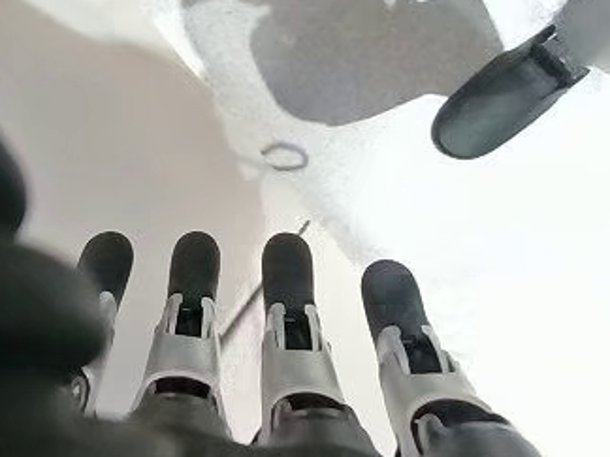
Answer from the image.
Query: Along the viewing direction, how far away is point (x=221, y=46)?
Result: 60.8 cm
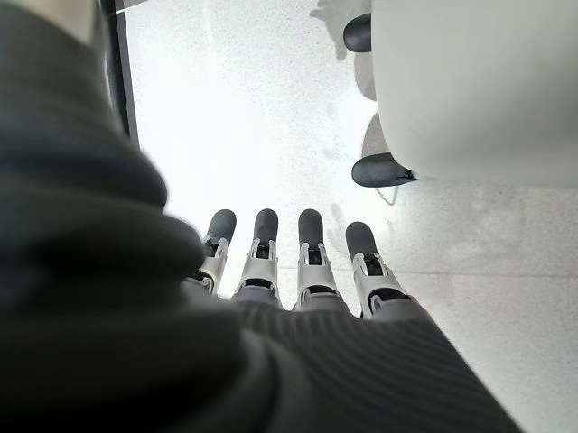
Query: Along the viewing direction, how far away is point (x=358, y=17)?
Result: 50.8 cm
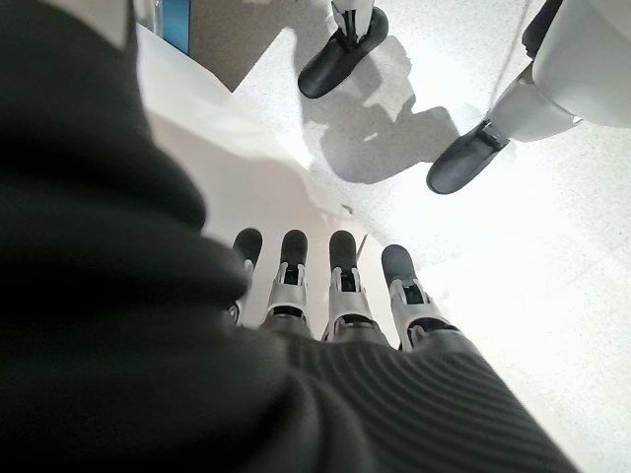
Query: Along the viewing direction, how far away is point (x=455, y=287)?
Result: 55.6 cm
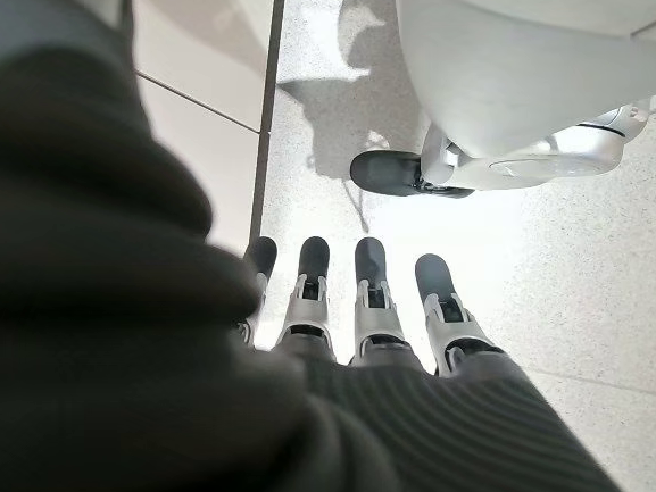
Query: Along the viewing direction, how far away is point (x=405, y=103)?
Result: 54.0 cm
